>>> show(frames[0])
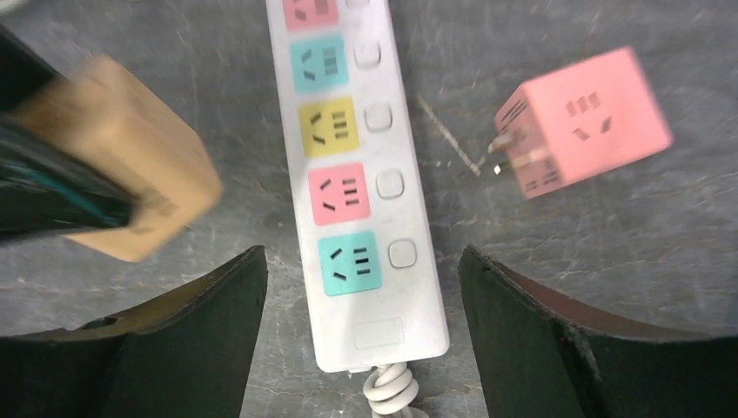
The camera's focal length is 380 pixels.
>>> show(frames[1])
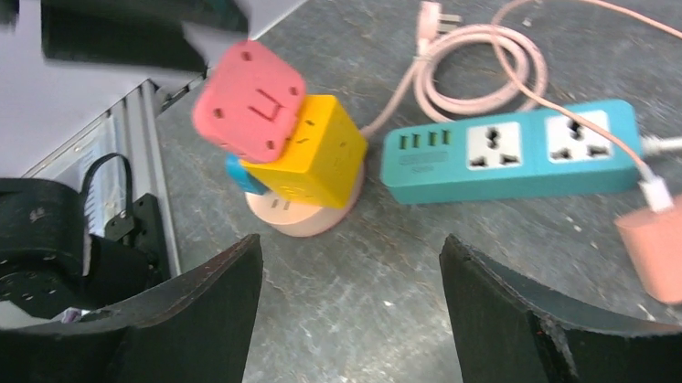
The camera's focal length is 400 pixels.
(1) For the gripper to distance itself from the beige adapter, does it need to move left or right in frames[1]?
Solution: Left
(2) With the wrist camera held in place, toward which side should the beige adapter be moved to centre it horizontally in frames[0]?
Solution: Right
